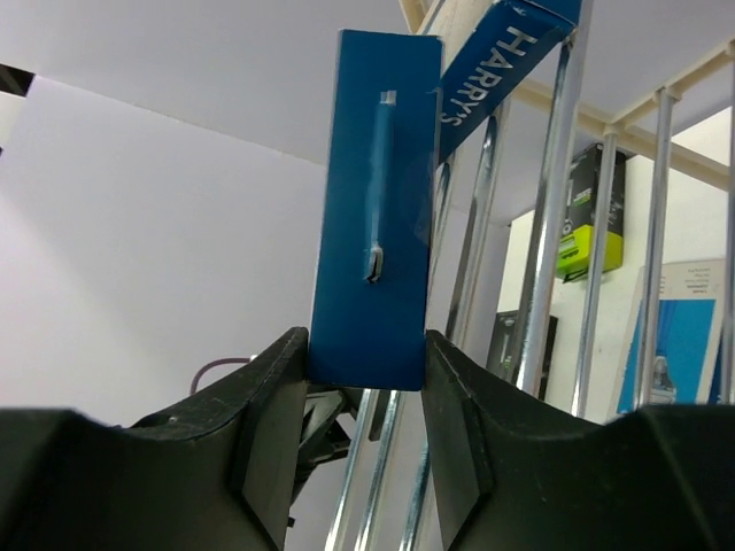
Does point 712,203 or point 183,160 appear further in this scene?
point 183,160

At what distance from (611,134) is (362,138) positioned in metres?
0.351

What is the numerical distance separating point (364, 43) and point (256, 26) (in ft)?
1.696

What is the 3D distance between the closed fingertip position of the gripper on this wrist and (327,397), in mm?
307

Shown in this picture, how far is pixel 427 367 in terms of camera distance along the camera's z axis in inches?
5.28

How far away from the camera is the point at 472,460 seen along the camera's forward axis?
80 mm

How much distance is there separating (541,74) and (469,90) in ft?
1.287

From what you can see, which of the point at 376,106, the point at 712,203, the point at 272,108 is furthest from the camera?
the point at 272,108

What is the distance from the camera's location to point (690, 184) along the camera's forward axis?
534 mm

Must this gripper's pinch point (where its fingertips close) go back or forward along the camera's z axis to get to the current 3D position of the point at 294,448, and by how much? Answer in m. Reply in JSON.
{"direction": "back", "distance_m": 0.026}

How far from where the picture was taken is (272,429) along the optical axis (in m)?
0.096

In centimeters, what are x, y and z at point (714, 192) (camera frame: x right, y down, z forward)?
(38.9, -9.1, 49.8)

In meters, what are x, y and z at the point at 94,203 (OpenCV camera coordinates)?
(-0.471, -0.122, 0.781)

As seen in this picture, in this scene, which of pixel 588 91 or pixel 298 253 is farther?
pixel 298 253

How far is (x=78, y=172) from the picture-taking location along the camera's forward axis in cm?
78.4

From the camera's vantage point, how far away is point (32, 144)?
0.776 metres

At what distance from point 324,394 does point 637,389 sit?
0.878 feet

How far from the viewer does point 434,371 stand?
119 millimetres

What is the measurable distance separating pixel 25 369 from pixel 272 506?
2.653 ft

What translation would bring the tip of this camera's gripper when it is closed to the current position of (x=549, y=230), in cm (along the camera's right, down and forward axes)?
(6.7, -3.4, 0.7)

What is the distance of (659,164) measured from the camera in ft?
1.093

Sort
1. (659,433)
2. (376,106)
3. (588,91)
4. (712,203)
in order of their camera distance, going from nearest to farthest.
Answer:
(659,433) < (376,106) < (712,203) < (588,91)

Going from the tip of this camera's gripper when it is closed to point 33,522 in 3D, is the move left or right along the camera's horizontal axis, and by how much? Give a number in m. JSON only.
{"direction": "left", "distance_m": 0.022}

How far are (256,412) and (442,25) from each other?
0.766ft

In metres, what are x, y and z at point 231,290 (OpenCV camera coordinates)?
(-0.239, 0.031, 0.810)

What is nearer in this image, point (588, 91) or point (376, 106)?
point (376, 106)

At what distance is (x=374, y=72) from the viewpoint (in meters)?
0.142
